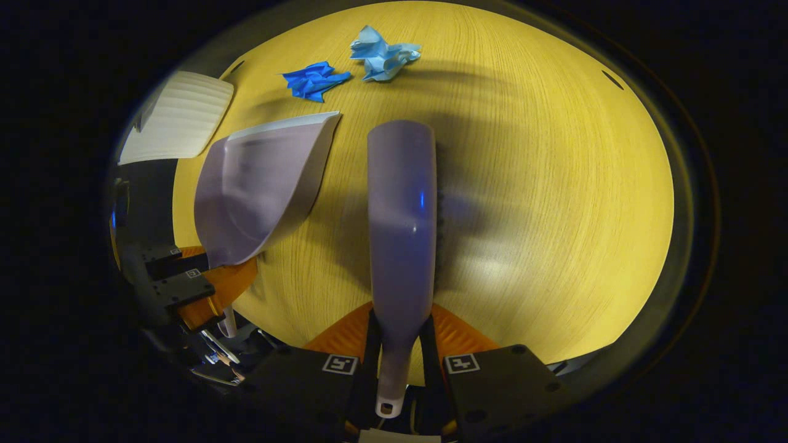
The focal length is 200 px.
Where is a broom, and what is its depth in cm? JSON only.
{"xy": [403, 221], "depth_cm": 9.1}
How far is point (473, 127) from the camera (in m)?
0.115
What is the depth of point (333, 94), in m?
0.132
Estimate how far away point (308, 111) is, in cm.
14.0
